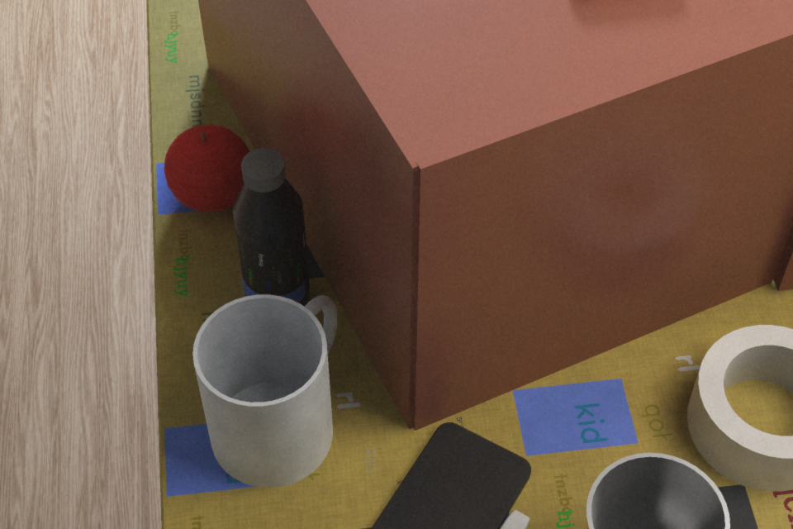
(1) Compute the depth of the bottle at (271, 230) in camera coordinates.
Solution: 992 millimeters.
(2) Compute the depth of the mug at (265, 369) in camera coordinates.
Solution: 1030 millimeters.
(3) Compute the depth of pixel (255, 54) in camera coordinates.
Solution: 1058 millimeters.
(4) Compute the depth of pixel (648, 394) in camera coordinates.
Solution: 1043 millimeters.
